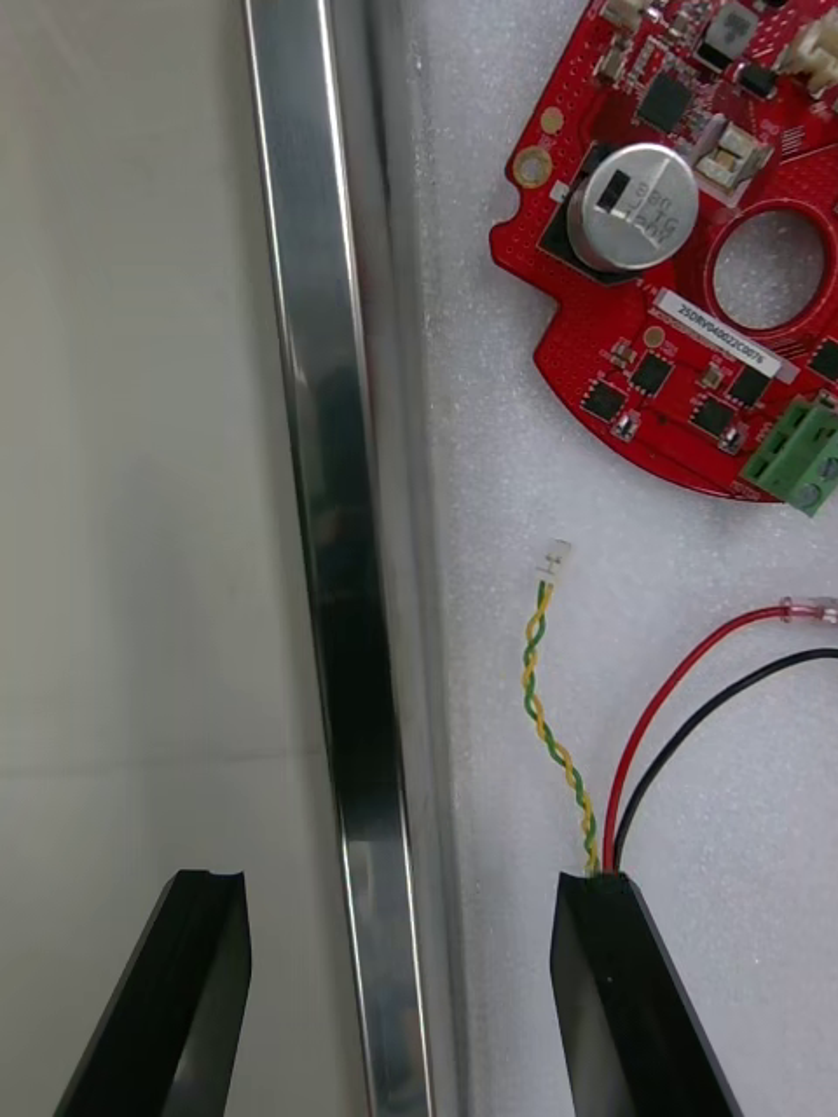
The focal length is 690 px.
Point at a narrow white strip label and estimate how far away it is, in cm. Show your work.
Position in the image: (693, 320)
Edge pixels: (656, 297), (777, 371)
Span in the image = sqrt((777 - 656)^2 + (371 - 297)^2) = 142 px
True span ≈ 2.4 cm
Depth = focal length * true span / span in the image = 690 * 2.4 / 142 = 11.7 cm
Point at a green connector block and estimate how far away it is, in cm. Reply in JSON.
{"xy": [802, 459], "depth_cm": 11.6}
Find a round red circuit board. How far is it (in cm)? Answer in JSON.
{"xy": [594, 335], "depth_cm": 11.6}
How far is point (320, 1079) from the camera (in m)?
0.162
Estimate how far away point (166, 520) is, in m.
0.130
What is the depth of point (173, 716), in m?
0.140
